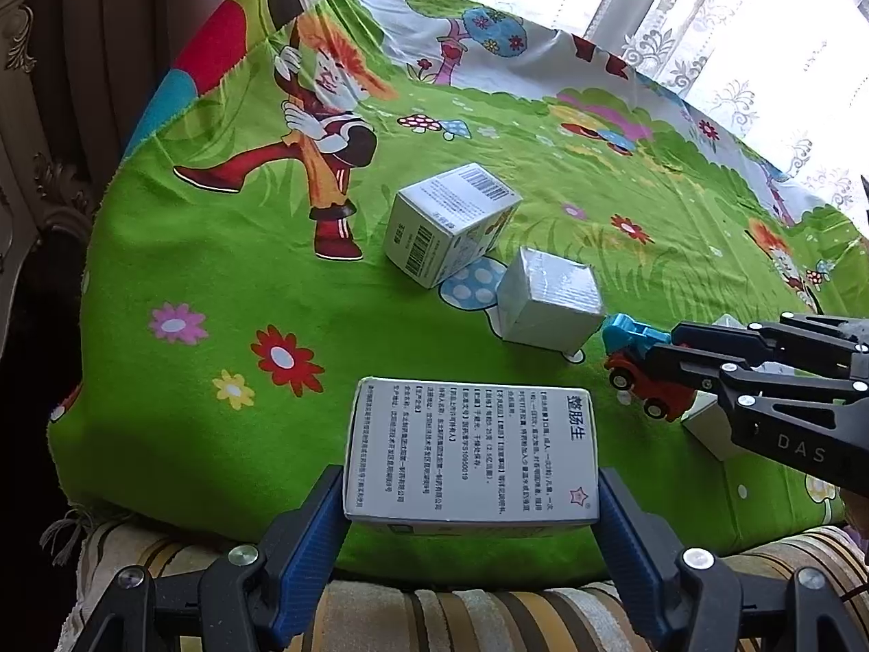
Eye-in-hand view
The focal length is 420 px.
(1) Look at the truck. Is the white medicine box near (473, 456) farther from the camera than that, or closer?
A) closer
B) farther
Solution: A
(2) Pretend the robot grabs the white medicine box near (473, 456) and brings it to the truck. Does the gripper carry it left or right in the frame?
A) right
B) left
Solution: A
